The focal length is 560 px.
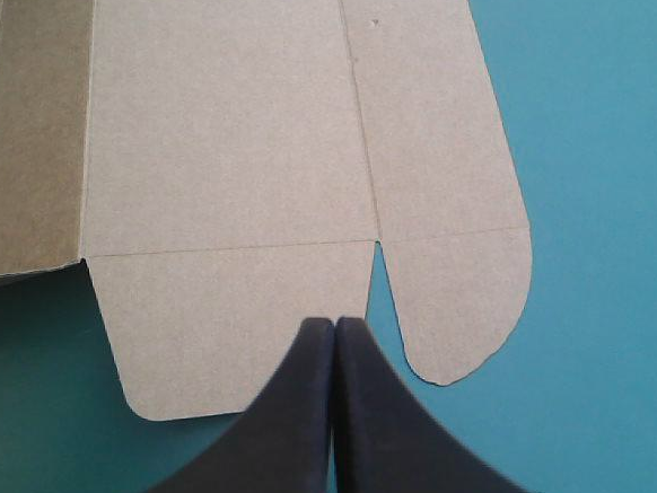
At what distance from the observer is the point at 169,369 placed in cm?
30.9

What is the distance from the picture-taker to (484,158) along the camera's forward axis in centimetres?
38.2

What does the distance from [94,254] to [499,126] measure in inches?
11.01

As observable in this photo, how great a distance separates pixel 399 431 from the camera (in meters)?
0.079

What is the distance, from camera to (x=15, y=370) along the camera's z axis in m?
0.330

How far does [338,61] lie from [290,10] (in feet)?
0.199

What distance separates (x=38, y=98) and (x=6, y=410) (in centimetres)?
20.4

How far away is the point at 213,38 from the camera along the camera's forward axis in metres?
0.405

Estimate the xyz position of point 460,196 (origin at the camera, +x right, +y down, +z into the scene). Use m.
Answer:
(0.088, -0.033, 0.372)

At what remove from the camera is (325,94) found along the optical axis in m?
0.406

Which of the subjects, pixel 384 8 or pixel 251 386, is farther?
pixel 384 8

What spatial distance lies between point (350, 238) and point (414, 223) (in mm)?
44

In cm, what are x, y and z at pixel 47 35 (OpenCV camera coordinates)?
(-20.4, -15.4, 40.1)

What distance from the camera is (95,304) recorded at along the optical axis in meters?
0.344

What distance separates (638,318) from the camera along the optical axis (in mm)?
343

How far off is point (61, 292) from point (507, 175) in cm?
29.6

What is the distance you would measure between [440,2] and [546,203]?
7.19 inches

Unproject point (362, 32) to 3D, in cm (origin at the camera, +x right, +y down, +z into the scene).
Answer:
(2.7, -16.6, 42.4)

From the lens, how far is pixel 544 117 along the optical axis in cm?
39.4

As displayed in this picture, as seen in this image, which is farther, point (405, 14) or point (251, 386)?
point (405, 14)
